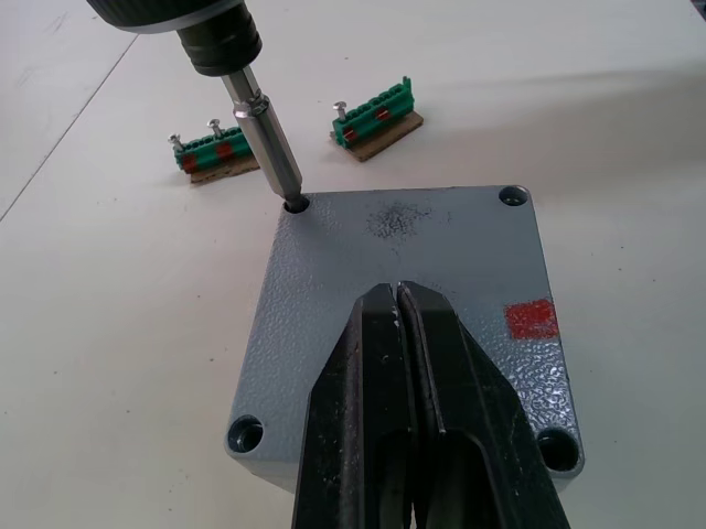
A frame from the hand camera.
The longest side of the small green connector strip near column 376, row 115 is approximately 4.7 centimetres.
Measured across, the small green connector strip near column 376, row 115 comes to 1.5 centimetres.
From where the picture was taken, the small green connector strip near column 376, row 115 is about 22.0 centimetres away.
